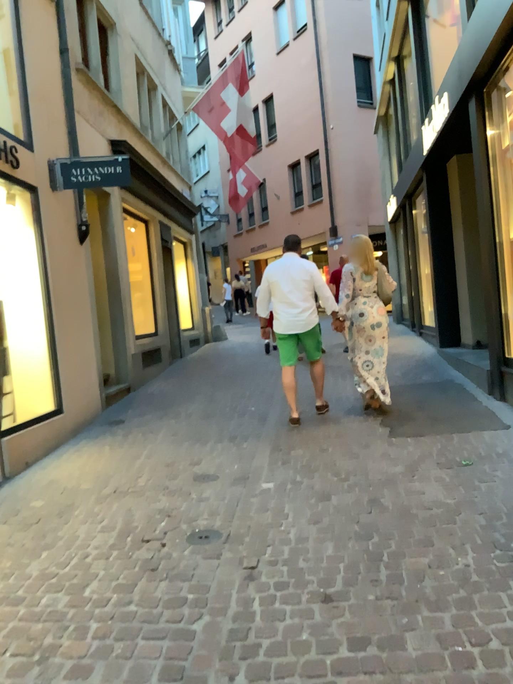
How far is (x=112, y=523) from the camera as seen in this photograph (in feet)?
11.0

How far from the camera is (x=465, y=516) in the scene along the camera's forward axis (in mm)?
3012

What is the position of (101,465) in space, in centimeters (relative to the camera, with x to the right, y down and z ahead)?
(-120, 102, 449)

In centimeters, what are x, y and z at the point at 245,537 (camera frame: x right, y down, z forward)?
(-5, 108, 307)

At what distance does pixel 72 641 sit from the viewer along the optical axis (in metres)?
2.28

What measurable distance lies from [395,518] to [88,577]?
1.60 m

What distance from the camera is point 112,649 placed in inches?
87.1

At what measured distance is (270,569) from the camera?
271 cm

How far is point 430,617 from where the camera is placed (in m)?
2.19

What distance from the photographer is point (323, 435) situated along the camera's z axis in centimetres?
482

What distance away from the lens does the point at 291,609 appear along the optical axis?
2.36m

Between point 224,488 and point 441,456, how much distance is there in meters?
1.50

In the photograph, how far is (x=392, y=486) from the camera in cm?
354

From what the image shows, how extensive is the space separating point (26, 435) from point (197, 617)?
114 inches

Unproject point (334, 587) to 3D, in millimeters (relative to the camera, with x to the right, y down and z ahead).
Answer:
(340, 1093, 2475)

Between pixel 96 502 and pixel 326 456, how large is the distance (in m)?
1.66
